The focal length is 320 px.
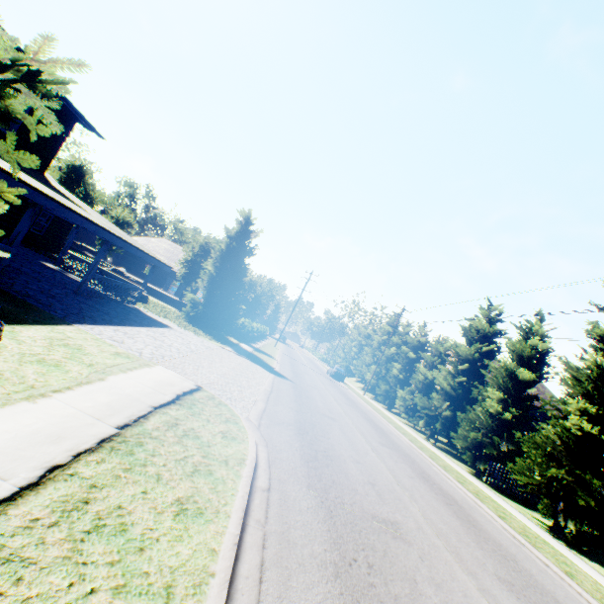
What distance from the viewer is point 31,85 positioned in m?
3.00

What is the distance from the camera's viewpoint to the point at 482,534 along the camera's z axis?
8571 mm

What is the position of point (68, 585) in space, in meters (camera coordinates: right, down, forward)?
(-1.71, 2.09, 2.32)

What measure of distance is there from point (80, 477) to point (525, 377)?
21.6m

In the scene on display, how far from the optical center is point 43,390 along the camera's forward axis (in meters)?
4.69

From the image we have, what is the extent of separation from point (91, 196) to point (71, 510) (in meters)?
36.0

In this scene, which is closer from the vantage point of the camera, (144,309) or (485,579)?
(485,579)

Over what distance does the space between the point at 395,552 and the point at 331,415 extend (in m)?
9.50

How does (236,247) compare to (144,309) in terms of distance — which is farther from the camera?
(236,247)

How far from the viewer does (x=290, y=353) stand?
5040 cm

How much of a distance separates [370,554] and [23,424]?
5.16m

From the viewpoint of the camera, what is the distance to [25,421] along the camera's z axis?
12.6ft

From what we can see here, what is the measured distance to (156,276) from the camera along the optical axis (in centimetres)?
4966

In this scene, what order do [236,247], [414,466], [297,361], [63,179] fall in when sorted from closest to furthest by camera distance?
[414,466]
[236,247]
[63,179]
[297,361]

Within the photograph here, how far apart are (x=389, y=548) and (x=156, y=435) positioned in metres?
4.36

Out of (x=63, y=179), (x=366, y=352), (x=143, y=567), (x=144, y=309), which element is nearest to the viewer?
(x=143, y=567)

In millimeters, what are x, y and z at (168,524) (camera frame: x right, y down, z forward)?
(-1418, 2368, 3353)

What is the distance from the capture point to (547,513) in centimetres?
1278

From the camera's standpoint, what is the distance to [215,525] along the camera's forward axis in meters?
3.69

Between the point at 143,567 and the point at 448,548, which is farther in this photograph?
the point at 448,548

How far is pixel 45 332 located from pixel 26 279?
597cm

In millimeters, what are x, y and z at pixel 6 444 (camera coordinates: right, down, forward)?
(-3134, 1514, 3359)

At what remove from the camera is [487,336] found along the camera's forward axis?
79.7 feet
